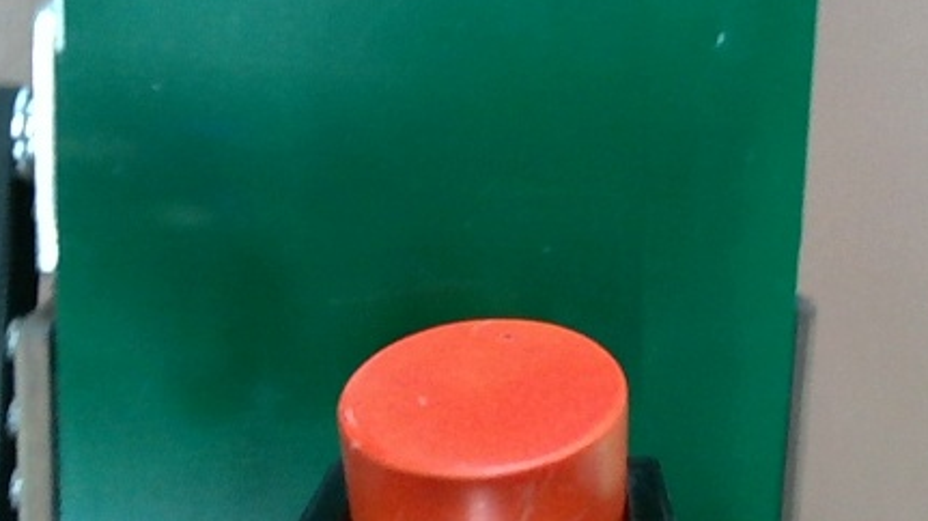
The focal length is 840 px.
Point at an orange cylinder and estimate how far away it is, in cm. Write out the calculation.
Pixel: (483, 427)
Endpoints: (352, 507), (625, 507)
Size in pixels = 625 - 352 = 273 px
True size ≈ 4.2 cm
Distance from the camera = focal length × true size / size in pixels = 840 × 4.2 / 273 = 12.9 cm
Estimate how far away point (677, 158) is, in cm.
17.5
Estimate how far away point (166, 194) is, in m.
0.150
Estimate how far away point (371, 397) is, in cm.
13.2
